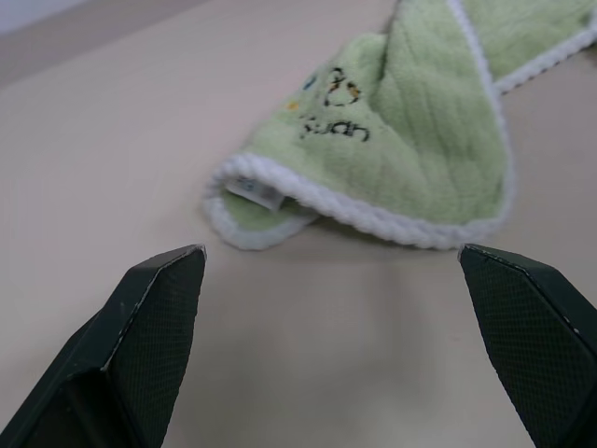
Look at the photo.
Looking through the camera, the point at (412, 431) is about 96mm away.
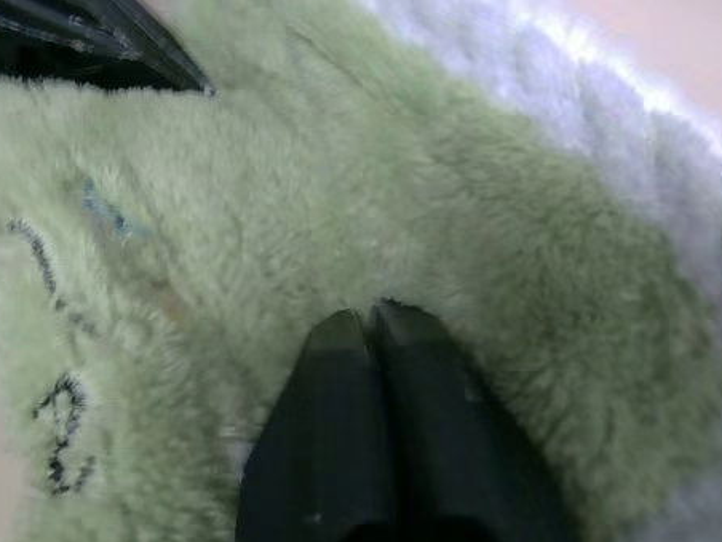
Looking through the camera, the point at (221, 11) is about 128mm away.
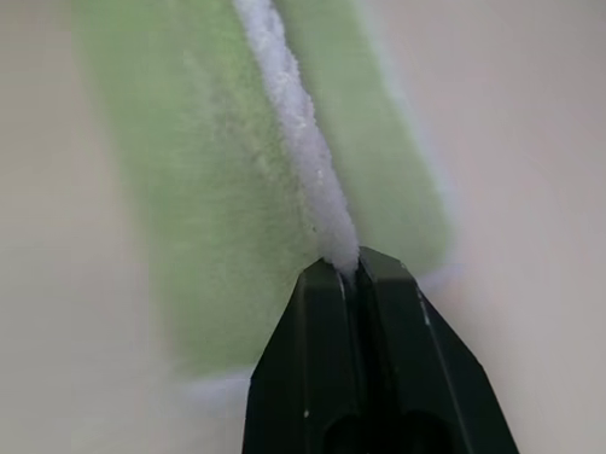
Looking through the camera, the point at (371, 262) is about 82mm away.
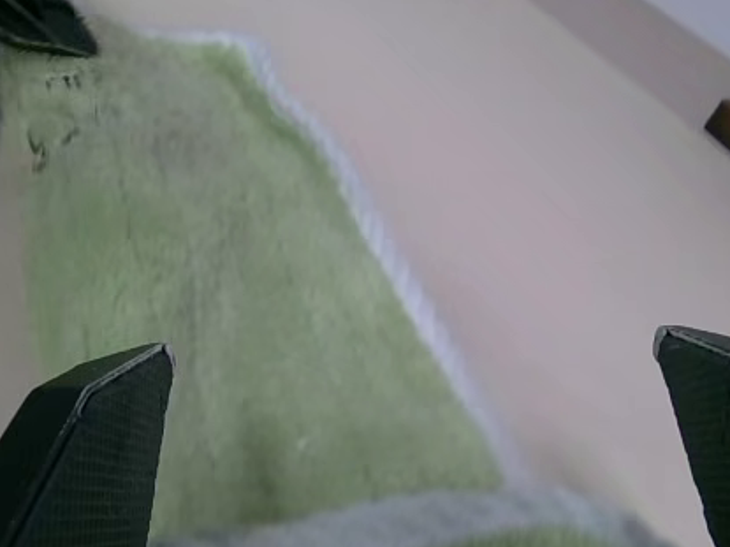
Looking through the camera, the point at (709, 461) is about 91mm away.
